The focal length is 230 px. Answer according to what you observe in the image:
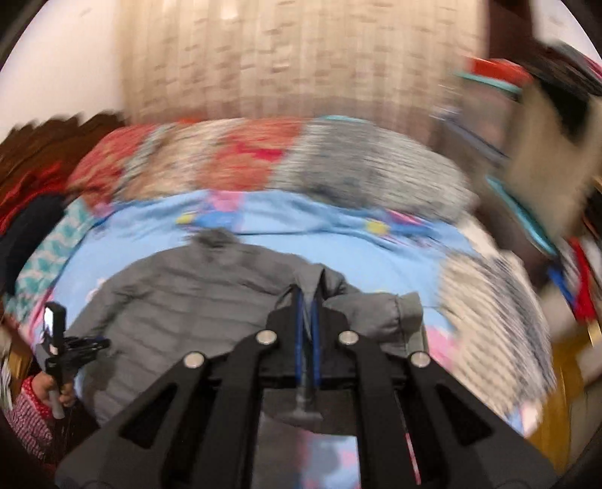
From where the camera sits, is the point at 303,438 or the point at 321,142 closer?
the point at 303,438

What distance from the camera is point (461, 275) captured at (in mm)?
460

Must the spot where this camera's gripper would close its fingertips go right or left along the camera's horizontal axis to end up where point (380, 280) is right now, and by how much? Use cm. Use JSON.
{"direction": "right", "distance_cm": 17.4}

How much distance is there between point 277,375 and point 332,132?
0.80 m

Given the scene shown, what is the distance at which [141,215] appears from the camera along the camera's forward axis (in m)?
0.67

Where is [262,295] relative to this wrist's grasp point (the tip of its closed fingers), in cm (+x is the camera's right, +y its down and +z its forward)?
(-8.0, 7.1, 29.8)

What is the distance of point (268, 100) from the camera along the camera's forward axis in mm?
1125

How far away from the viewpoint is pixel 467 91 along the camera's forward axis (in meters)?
0.81

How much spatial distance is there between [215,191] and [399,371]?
0.71 meters

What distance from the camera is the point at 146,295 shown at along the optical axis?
0.43m

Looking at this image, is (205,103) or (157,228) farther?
(205,103)

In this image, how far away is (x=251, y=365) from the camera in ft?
0.21

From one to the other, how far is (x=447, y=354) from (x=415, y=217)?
1.322 ft

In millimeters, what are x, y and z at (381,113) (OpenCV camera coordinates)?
(439, -712, 1127)

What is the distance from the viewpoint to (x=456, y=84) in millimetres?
890

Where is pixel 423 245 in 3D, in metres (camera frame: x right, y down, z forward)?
(0.322, 0.018, 0.571)

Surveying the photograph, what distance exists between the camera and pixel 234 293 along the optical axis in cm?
42.7

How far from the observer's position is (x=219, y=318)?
406 mm

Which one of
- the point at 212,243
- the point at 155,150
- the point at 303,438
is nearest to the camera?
the point at 303,438

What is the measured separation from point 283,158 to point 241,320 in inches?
19.67

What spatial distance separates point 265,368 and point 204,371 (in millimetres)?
21

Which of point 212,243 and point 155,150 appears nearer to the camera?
point 212,243

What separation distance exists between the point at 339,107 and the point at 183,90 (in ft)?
3.10

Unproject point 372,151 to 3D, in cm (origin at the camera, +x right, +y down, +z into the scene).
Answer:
(20.9, -26.7, 65.5)

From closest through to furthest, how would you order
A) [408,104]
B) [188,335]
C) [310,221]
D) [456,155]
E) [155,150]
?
[188,335] < [310,221] < [155,150] < [456,155] < [408,104]

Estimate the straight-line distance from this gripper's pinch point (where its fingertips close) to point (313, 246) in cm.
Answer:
47.5

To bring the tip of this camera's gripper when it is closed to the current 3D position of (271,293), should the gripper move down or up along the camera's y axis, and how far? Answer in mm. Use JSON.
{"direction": "down", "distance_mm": 68}
